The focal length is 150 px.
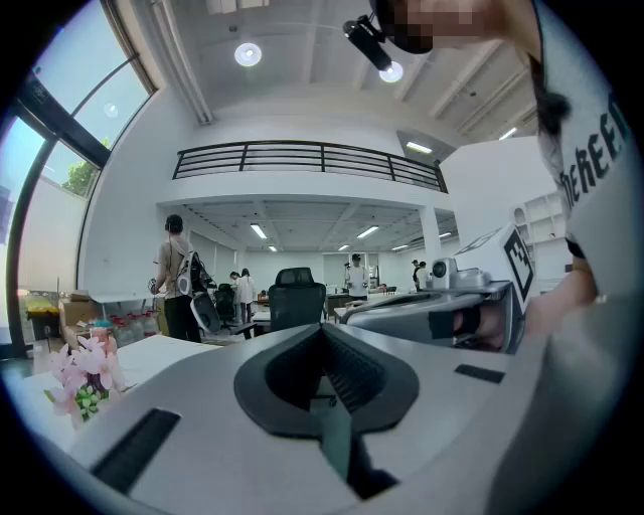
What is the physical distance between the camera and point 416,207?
2.741m

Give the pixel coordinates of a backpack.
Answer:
[196, 274]

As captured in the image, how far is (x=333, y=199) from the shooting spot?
7.992 ft

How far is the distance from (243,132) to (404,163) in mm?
3599

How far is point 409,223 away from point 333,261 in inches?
108.33

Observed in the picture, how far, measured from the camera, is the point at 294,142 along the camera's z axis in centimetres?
250.0

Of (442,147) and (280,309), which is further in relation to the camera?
(442,147)

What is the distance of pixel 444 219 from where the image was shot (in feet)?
12.409

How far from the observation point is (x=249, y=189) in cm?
211.4

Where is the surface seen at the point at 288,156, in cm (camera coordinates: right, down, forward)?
(-58.4, -178.2, 247.0)

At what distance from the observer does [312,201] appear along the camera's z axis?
289.2cm

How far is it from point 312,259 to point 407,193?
362.4 cm

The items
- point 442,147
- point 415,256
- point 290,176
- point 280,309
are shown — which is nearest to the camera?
point 280,309

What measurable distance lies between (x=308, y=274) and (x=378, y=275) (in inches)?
180.32

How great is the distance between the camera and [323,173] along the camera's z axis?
7.605ft

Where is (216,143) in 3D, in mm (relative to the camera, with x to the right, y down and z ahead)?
(-2133, -2282, 2354)

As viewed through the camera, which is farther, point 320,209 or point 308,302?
point 320,209

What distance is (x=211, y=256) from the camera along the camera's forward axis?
3.904 metres
